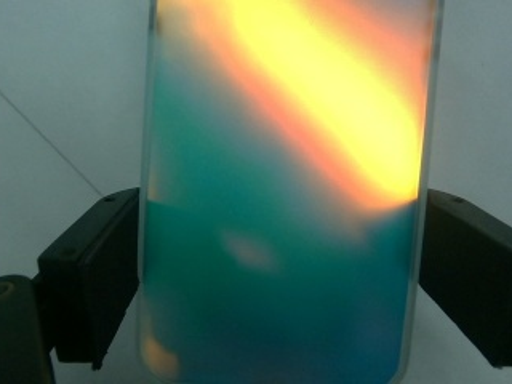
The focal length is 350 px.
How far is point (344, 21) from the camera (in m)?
0.07
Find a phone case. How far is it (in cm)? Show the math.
Location: (282, 199)
Endpoints: (143, 183), (424, 197)
Apparent size = √((424 − 143)² + (197 − 183)²) = 281 px
Physical size ≈ 6.4 cm
Distance = focal length × physical size / apparent size = 350 × 6.4 / 281 = 8.0 cm
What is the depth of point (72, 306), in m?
0.06
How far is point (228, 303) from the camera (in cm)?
8.0
